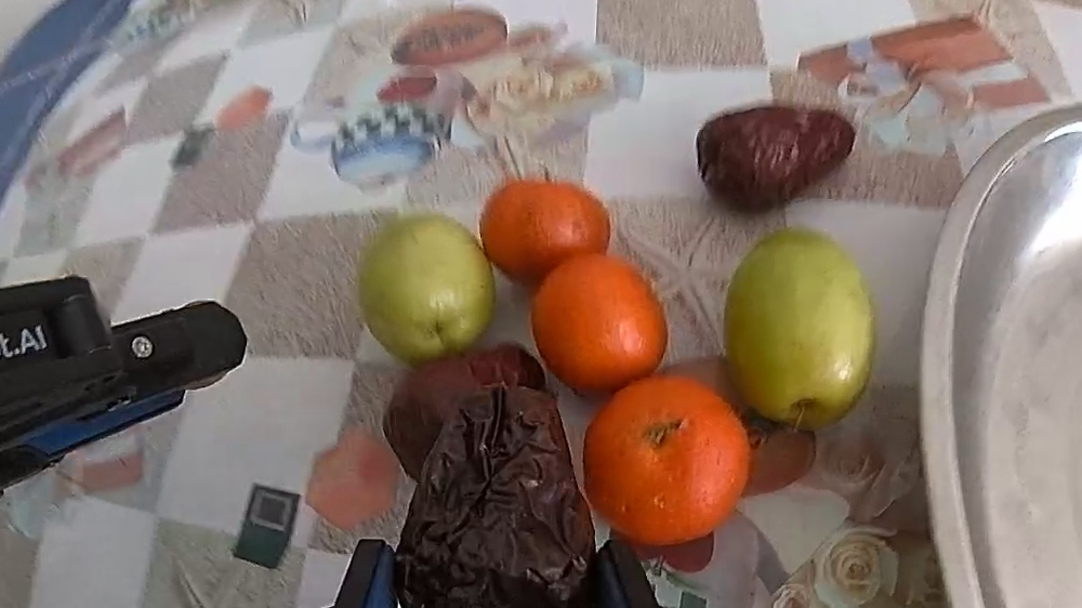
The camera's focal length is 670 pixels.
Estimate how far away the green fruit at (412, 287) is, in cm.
18.0
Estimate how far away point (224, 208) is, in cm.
26.3
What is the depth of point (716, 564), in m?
0.154
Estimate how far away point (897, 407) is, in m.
0.155
